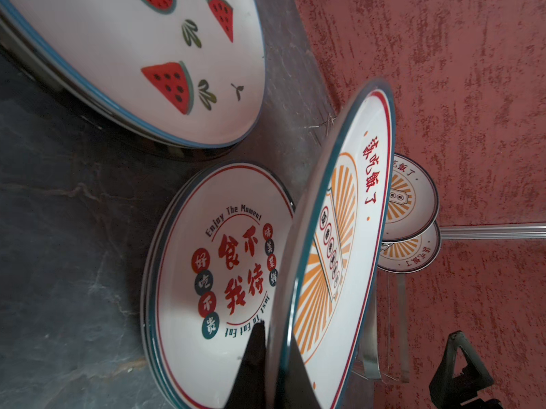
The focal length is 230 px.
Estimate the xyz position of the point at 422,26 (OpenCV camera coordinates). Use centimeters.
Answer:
(27.0, -30.0, 41.4)

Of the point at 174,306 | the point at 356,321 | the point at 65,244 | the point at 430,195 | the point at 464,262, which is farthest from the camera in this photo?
the point at 464,262

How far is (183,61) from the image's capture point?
0.526ft

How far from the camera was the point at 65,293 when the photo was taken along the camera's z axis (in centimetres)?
12.2

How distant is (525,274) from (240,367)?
0.99 m

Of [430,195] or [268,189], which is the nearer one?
[268,189]

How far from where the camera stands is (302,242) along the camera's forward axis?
0.07m

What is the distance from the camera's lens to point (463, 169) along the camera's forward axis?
62.3cm

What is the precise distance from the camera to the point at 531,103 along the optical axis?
0.46m

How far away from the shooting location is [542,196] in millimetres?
629

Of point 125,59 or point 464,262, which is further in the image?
point 464,262

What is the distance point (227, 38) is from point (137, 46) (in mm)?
98

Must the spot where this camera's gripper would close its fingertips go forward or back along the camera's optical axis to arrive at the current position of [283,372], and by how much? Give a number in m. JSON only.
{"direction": "back", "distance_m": 0.027}

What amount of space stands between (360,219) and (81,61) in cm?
21.2

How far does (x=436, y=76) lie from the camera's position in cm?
46.8

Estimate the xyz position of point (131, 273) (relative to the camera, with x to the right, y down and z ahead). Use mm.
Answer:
(-92, 42, 149)

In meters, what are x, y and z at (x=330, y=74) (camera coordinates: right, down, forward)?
(0.132, -0.279, 0.525)

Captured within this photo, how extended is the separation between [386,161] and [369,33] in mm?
384

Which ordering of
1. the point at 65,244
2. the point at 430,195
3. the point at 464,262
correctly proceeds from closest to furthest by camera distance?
the point at 65,244, the point at 430,195, the point at 464,262

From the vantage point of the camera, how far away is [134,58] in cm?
13.0

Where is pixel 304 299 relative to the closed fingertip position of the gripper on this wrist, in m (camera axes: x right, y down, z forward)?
(0.020, 0.000, 0.037)

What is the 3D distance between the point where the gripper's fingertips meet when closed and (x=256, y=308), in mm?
150

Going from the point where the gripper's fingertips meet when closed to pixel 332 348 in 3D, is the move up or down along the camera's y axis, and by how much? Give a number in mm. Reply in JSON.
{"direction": "down", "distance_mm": 54}

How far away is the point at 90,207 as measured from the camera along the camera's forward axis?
0.13m

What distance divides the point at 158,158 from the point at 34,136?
0.217 ft

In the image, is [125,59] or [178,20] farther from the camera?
[178,20]

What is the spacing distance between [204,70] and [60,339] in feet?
0.60
